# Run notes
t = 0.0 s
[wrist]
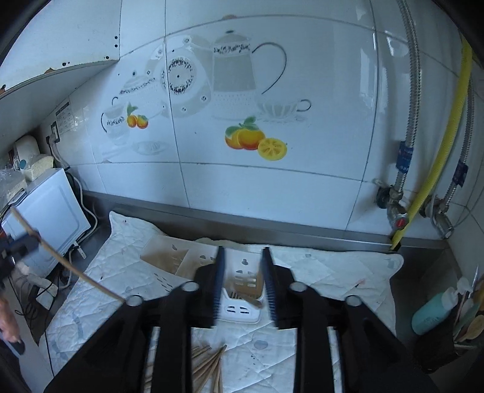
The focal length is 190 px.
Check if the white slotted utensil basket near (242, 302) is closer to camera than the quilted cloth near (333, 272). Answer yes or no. Yes.
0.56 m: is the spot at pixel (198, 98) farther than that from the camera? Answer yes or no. No.
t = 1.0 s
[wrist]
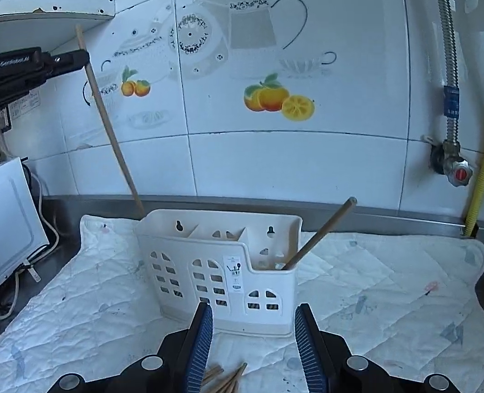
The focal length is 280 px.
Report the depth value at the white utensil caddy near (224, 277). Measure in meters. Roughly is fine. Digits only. 0.30
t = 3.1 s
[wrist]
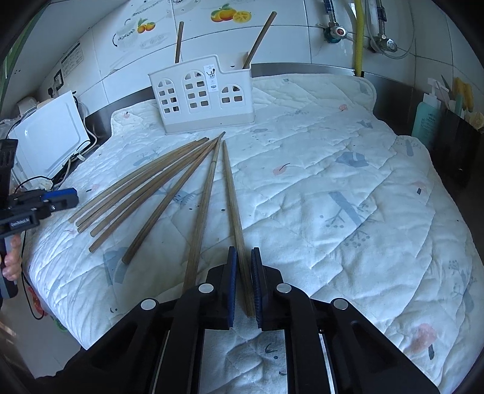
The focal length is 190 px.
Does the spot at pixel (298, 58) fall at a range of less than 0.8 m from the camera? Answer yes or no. Yes.
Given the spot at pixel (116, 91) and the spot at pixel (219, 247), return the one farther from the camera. spot at pixel (116, 91)
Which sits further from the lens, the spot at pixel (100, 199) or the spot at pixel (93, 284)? spot at pixel (100, 199)
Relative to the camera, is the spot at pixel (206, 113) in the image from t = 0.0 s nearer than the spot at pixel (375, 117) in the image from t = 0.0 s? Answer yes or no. No.
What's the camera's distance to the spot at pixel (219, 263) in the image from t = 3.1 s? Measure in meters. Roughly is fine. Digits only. 0.13
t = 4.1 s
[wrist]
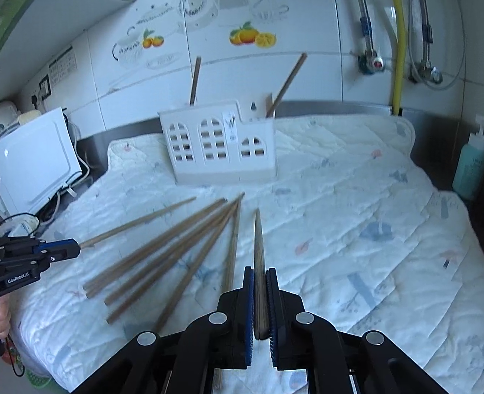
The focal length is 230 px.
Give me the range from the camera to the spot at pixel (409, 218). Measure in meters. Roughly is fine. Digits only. 0.24
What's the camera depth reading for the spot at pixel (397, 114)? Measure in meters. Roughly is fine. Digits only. 0.39
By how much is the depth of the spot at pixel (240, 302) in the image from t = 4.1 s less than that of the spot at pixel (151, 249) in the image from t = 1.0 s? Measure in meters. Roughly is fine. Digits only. 0.24
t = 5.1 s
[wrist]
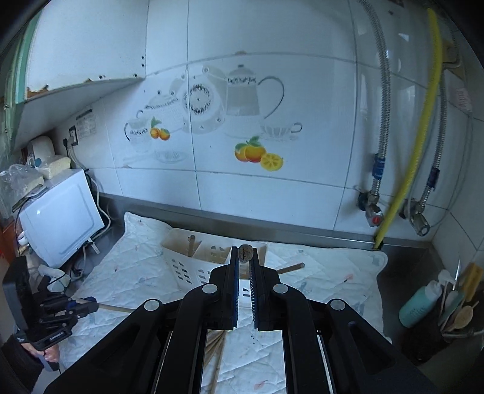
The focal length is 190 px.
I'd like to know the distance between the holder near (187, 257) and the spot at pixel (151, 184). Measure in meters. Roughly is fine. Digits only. 0.29
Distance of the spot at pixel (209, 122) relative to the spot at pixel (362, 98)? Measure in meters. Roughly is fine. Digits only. 0.31
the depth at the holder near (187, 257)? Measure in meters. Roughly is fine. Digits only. 0.30
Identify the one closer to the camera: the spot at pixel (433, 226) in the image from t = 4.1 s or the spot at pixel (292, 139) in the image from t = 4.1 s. spot at pixel (433, 226) in the image from t = 4.1 s
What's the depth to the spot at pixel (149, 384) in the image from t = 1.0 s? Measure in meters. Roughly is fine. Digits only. 0.06
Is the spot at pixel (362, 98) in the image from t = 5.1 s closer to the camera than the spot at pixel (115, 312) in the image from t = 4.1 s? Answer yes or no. No.
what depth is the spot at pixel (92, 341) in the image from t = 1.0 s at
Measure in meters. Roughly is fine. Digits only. 0.32
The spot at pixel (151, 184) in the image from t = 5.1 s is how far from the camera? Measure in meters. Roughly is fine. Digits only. 0.49
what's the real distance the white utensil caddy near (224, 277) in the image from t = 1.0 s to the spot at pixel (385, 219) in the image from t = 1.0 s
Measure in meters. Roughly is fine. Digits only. 0.24
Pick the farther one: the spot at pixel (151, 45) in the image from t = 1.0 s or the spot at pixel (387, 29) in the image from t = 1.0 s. spot at pixel (151, 45) in the image from t = 1.0 s
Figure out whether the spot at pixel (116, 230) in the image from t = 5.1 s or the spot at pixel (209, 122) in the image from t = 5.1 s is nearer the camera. spot at pixel (209, 122) in the image from t = 5.1 s
